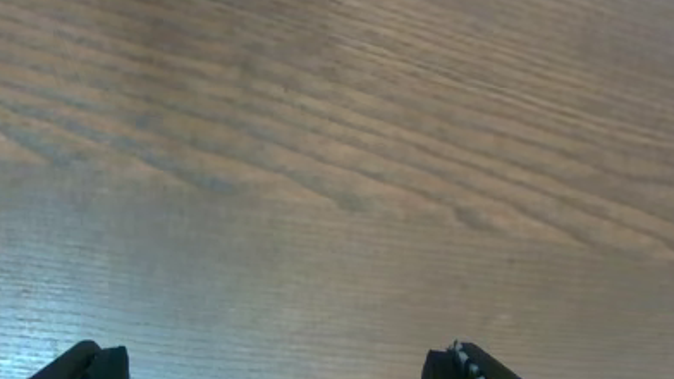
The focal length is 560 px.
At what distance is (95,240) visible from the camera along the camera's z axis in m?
0.280

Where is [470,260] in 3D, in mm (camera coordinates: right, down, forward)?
(83, 45, 367)

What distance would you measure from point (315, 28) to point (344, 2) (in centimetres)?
2.5

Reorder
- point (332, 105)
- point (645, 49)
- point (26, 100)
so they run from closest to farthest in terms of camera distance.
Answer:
1. point (26, 100)
2. point (332, 105)
3. point (645, 49)

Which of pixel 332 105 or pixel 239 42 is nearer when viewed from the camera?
pixel 239 42

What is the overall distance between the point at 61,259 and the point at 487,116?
0.268m

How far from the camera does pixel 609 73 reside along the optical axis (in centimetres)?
40.7

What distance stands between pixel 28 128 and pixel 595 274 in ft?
1.220

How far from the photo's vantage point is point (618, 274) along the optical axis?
41.3cm

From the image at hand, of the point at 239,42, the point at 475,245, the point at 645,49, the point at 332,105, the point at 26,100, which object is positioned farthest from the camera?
the point at 645,49

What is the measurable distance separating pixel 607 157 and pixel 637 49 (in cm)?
8.1

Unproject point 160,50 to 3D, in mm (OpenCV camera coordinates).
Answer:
(-95, -74, 290)

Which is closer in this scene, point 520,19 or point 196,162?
point 196,162

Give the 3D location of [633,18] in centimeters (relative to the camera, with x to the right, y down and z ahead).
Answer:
(20.8, -12.1, 41.4)

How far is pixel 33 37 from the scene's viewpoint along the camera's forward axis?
265mm

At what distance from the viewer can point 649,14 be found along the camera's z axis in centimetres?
42.0

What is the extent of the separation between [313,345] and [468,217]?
0.415 feet

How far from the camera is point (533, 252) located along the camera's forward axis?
385 millimetres

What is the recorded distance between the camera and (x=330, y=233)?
1.082 ft

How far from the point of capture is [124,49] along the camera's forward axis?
283 millimetres

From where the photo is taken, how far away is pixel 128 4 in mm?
283

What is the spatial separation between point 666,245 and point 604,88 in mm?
125

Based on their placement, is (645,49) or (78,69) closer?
(78,69)
